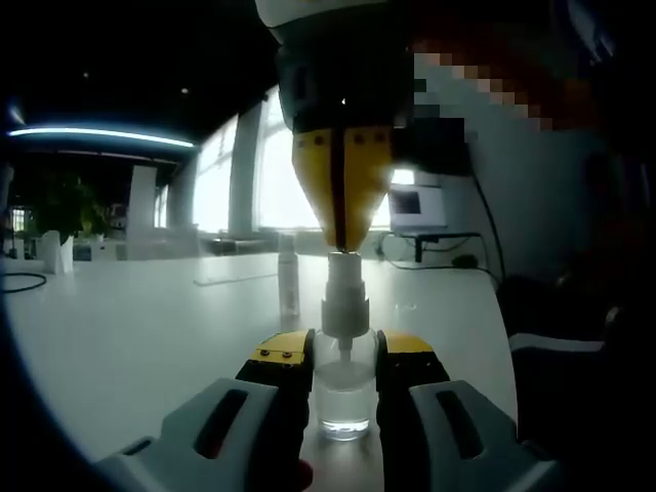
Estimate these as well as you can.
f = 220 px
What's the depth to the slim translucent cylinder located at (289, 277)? I'd estimate 295 mm.
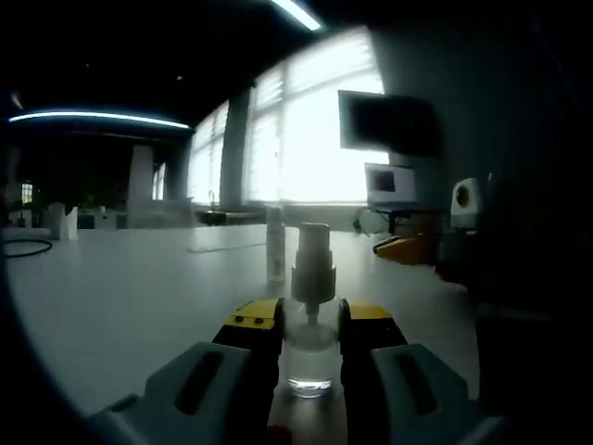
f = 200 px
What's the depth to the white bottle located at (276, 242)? I'd estimate 292 mm.
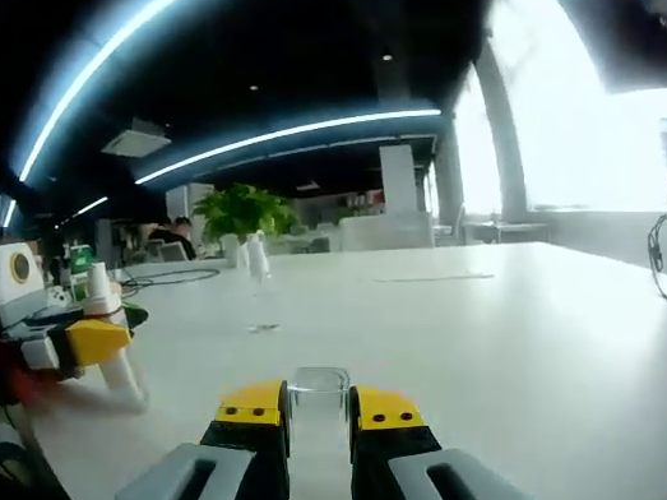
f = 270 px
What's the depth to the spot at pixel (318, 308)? I'd estimate 417 mm.
